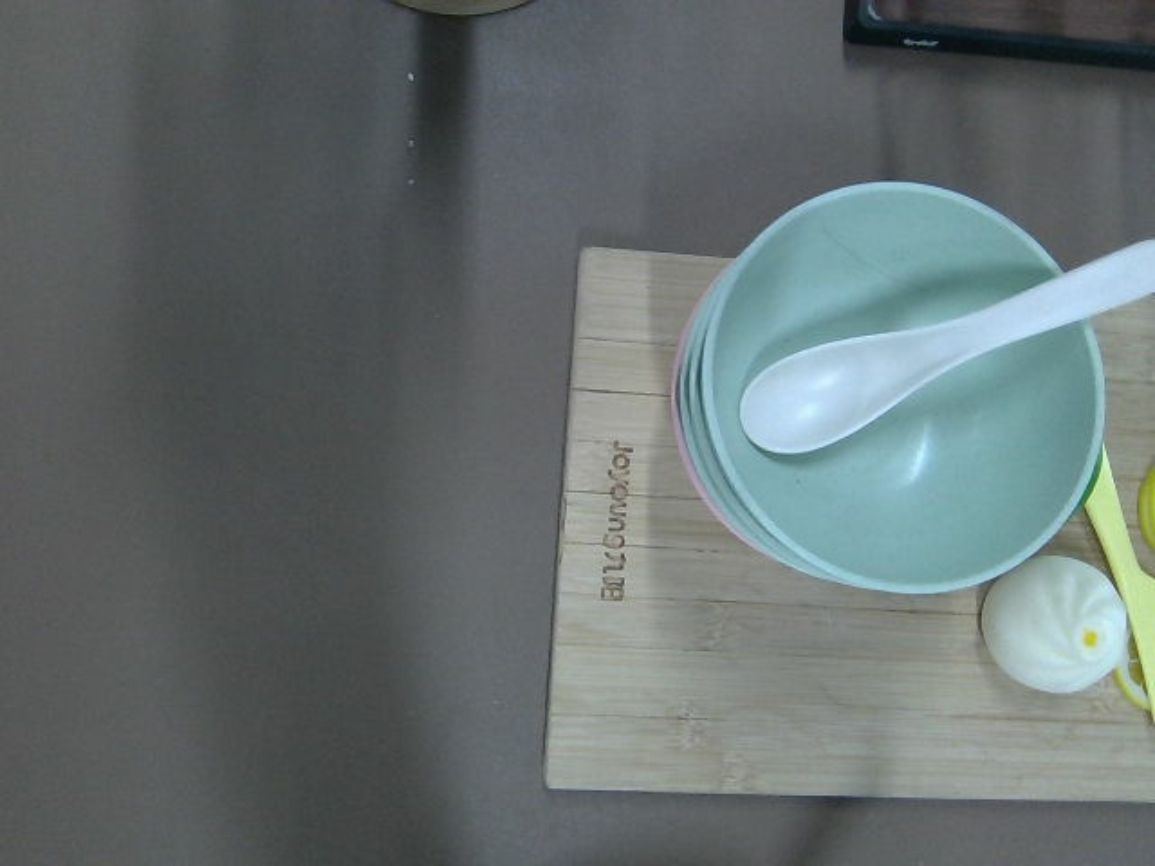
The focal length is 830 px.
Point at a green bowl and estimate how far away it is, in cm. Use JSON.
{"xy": [964, 479], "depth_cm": 31.1}
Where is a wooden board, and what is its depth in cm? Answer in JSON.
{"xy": [731, 672], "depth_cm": 37.4}
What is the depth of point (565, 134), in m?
0.376
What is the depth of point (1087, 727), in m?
0.390
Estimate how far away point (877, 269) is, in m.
0.315
